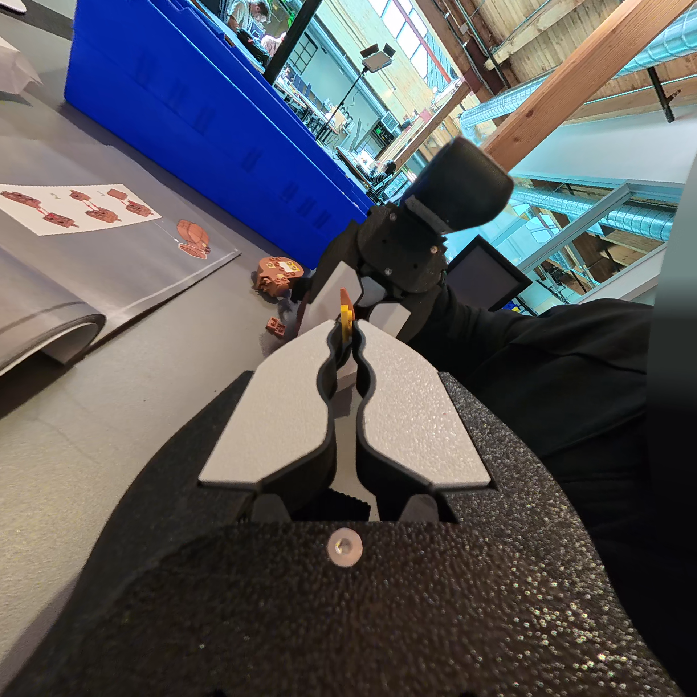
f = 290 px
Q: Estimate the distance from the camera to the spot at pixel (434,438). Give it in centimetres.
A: The spot at pixel (434,438) sits about 7.2 cm away.
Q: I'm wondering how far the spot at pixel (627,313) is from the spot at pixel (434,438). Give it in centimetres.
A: They're about 38.8 cm apart.
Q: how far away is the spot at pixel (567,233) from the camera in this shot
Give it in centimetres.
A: 273.3 cm.
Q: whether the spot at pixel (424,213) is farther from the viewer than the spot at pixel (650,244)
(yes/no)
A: no
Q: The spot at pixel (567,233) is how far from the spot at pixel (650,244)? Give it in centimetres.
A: Close to 172.9 cm.
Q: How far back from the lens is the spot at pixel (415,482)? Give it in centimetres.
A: Looks like 6.3 cm.
